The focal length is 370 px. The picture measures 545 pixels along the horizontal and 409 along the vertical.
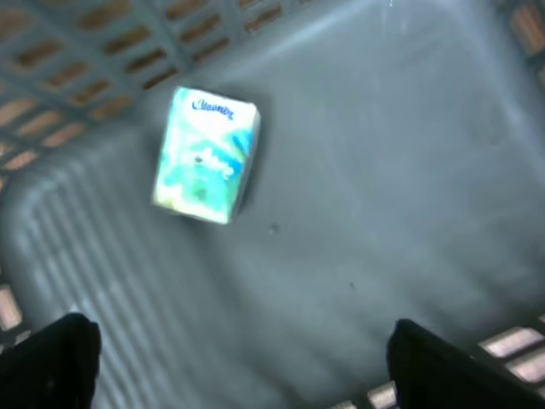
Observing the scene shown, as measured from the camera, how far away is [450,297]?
244mm

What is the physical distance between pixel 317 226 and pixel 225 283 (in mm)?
73

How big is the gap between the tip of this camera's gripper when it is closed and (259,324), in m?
0.160

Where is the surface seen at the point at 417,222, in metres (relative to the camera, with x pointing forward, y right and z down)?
(0.245, 0.092, 0.011)

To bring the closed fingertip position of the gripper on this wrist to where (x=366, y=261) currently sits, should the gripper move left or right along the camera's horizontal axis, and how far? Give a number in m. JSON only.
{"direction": "right", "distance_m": 0.070}

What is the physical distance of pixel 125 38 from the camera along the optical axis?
176 mm

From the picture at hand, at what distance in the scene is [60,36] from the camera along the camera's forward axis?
154 mm

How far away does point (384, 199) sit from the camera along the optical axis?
24.5 cm

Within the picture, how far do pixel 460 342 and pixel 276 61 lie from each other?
212 mm

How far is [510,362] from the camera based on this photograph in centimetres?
20.4

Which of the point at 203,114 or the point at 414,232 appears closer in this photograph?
the point at 203,114

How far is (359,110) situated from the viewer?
0.802 ft

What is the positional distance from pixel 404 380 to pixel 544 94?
0.720ft

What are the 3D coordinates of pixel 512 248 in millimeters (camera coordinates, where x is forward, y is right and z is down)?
(243, 150, 27)

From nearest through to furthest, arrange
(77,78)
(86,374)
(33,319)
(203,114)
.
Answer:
(86,374), (77,78), (203,114), (33,319)

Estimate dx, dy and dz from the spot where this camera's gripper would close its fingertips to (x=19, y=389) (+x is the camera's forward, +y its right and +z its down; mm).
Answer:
(-32, -37, -1)

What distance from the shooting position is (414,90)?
24.3cm

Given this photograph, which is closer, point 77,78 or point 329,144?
point 77,78

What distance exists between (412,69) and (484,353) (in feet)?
0.576

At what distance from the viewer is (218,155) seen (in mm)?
217

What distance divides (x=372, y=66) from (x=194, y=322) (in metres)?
0.207

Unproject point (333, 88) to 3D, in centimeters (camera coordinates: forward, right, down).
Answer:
(24.4, 3.9, -7.6)

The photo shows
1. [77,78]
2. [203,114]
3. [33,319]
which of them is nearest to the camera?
[77,78]

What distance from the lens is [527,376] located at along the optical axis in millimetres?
191

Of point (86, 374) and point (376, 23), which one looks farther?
point (376, 23)

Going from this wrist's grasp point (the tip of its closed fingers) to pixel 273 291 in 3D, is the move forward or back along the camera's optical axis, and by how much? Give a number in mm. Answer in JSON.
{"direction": "forward", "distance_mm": 153}
